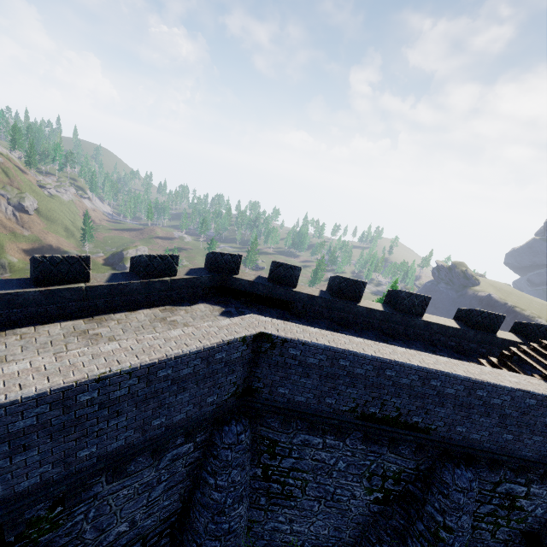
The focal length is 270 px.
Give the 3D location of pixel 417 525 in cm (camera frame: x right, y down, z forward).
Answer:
(534, 934, 1015)

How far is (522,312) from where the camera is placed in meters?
76.1

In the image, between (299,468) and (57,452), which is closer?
(57,452)

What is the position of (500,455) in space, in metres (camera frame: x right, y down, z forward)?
(7.94, 6.36, 9.57)

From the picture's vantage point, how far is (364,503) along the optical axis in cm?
1105

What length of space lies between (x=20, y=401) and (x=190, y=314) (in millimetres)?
5731

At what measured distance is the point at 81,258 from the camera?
27.0ft

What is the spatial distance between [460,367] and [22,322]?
13260 millimetres

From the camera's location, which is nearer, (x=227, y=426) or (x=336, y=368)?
(x=336, y=368)

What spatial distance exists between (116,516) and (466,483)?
11.4 meters

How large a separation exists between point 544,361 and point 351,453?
7.78m

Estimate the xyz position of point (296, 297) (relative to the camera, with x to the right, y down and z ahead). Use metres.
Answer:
(1.01, 1.08, 12.18)

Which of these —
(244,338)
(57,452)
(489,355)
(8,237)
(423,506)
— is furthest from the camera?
(8,237)

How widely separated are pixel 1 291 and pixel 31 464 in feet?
14.7

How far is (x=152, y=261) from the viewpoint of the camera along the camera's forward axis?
9734 mm

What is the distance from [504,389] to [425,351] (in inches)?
128

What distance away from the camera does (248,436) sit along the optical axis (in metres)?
9.55

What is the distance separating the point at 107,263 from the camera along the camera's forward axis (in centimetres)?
7969

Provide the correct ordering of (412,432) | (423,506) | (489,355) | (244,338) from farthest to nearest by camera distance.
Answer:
1. (489,355)
2. (423,506)
3. (412,432)
4. (244,338)

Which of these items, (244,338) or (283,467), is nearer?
(244,338)

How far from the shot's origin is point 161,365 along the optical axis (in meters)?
6.27

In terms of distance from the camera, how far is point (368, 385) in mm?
8703

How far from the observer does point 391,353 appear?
8.78 m
